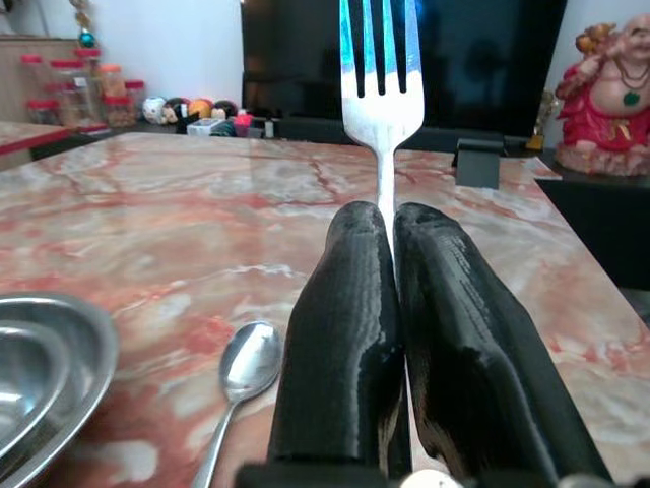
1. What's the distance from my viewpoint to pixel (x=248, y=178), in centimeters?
It's about 63.3 cm away.
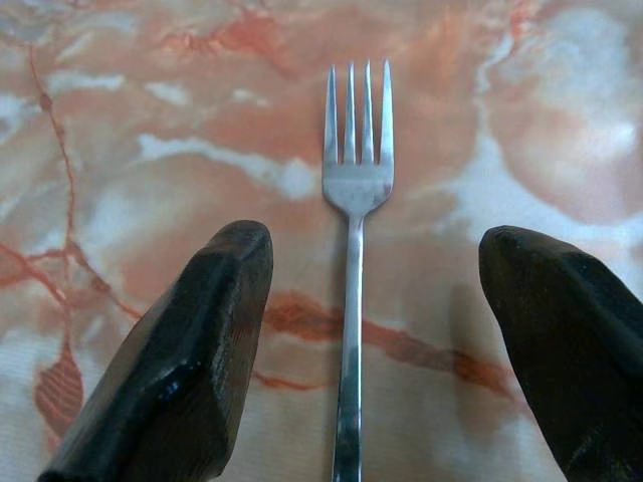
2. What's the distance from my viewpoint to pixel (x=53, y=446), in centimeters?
It's about 11.4 cm away.
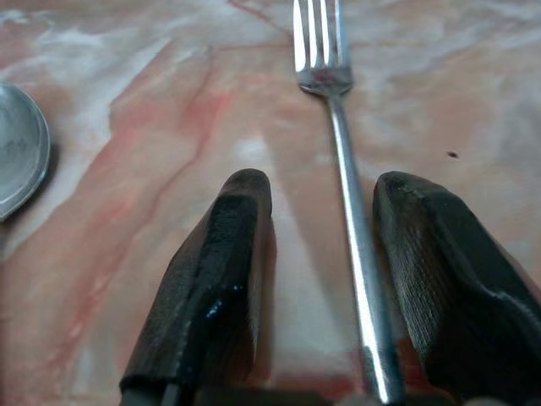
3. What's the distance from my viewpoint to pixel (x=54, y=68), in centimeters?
It's about 16.0 cm away.
